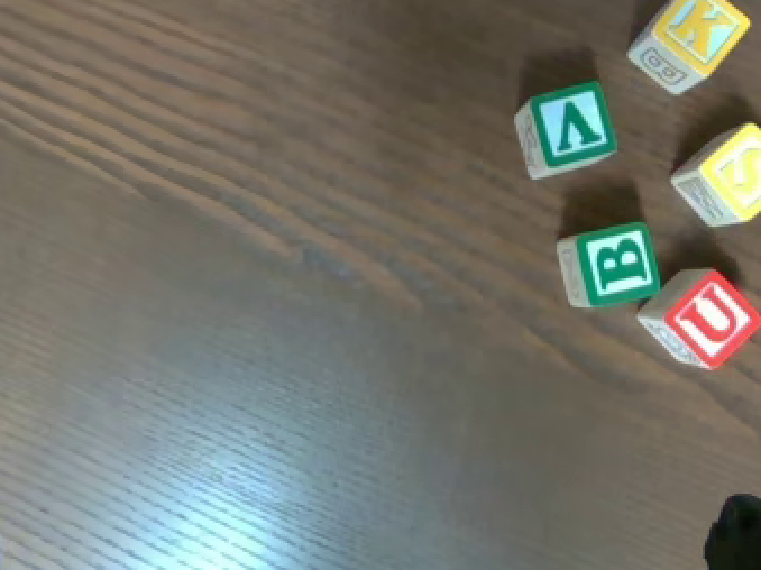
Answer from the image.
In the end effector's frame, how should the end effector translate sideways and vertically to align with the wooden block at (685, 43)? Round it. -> right by 14 cm, up by 3 cm
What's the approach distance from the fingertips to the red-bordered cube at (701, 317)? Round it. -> 19 cm
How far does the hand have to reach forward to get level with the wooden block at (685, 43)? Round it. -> 24 cm
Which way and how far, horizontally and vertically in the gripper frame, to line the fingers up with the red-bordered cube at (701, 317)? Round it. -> right by 15 cm, down by 7 cm
